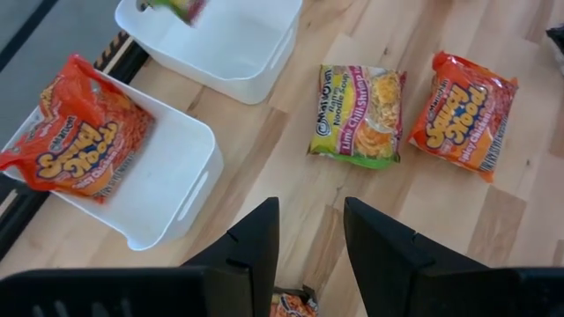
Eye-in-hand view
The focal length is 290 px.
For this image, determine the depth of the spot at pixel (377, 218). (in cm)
8.5 cm

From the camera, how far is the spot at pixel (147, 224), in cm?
34.4 cm

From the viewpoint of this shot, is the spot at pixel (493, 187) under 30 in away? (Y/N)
Y

